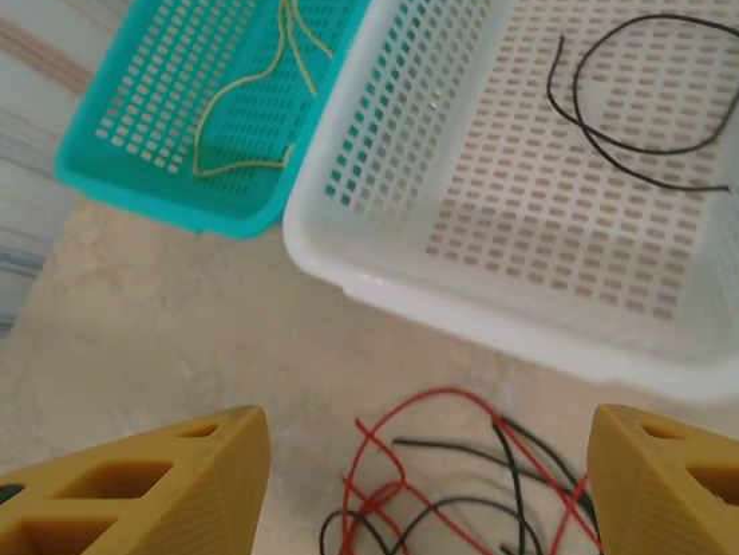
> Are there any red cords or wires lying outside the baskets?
Yes, there are red cords lying on the surface outside the baskets.
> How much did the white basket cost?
The photo doesn't show what the white basket cost, so I can't tell.
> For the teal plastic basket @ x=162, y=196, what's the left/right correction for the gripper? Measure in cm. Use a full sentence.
Centering the tool tip on the teal plastic basket @ x=162, y=196 calls for a sideways translation of 19.8 centimeters to the left.
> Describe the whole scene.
A teal basket and a larger white basket, both with perforated bottoms, sit on a beige surface, with a pale yellow cord in the teal one and a black cord in the white one. In front of them is a loose tangle of red and black cords. Two yellow gripper fingers reach in from the lower corners.
